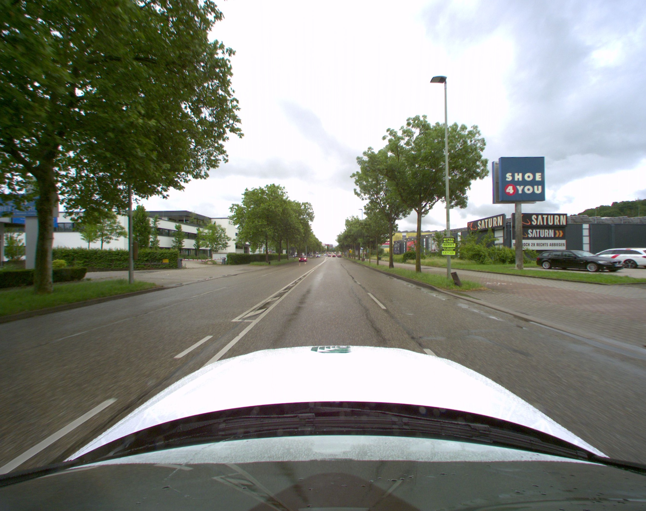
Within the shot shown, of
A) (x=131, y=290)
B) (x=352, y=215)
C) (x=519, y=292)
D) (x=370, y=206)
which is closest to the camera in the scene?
(x=519, y=292)

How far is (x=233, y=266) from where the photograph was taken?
3046 cm

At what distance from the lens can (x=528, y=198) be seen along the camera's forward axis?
16590 mm

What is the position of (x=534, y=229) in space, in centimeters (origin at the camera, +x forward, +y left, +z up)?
(3044, -2612, 309)

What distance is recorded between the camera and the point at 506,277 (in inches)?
544

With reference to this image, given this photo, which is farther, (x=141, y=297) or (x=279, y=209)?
(x=279, y=209)

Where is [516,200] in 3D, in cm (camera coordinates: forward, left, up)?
(1707, -1333, 371)

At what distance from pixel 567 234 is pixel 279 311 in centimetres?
4082

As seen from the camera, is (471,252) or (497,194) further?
(471,252)

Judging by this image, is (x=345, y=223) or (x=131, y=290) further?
(x=345, y=223)

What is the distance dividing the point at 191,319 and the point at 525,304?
9289mm

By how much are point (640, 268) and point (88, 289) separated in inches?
1275

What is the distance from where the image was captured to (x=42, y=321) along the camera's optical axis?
6296 millimetres

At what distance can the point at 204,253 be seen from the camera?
54126 millimetres

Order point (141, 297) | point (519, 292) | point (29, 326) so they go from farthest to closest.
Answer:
point (141, 297), point (519, 292), point (29, 326)

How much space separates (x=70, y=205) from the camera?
498 inches

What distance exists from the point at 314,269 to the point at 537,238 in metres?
28.8

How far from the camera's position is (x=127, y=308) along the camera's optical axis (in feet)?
25.0

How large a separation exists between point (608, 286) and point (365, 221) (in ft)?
73.1

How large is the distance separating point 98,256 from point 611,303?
1438 inches

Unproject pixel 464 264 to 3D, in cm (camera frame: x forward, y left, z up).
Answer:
(2402, -1363, -103)

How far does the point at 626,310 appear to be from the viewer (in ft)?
19.5

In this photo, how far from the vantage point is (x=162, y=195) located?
33.6ft
